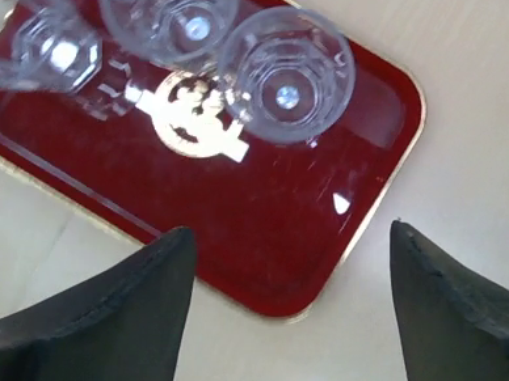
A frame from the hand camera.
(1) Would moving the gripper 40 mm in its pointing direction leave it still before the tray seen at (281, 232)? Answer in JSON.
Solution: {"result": true}
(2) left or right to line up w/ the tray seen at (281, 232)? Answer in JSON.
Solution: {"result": "left"}
